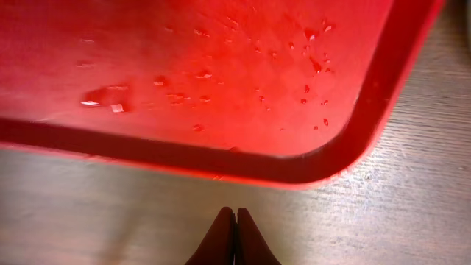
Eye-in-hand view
fingertip distance (the red tray seen at (238, 90)) = 8.3 centimeters.
